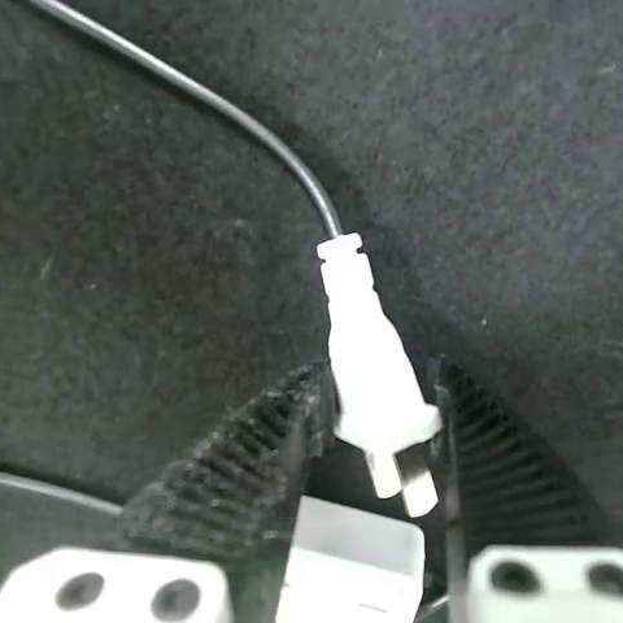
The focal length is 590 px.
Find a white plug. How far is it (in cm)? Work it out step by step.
Position in the image: (354, 313)
Endpoints: (320, 274), (426, 512)
Apparent size = sqrt((426 - 320)^2 + (512 - 274)^2) = 261 px
Physical size ≈ 5.3 cm
Distance = focal length * physical size / apparent size = 590 * 5.3 / 261 = 12.0 cm
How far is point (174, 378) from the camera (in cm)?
12.8
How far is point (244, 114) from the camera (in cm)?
10.7
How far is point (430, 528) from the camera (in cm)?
14.0
